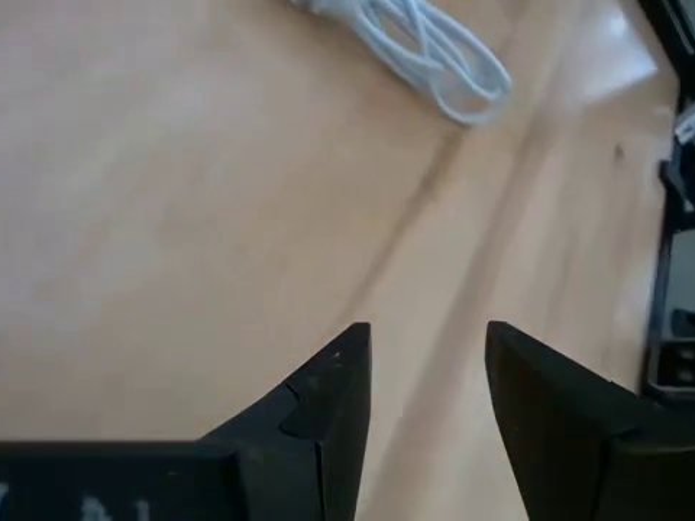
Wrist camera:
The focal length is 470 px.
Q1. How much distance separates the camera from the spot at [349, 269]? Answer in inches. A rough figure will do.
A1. 7 inches

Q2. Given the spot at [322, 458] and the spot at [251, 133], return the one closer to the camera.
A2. The spot at [322, 458]

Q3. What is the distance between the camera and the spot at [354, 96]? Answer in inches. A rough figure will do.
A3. 8 inches

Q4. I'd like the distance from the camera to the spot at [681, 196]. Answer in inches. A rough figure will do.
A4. 17 inches

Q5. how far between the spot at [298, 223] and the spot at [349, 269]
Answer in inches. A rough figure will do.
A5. 1 inch

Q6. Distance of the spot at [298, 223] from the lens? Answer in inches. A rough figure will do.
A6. 7 inches

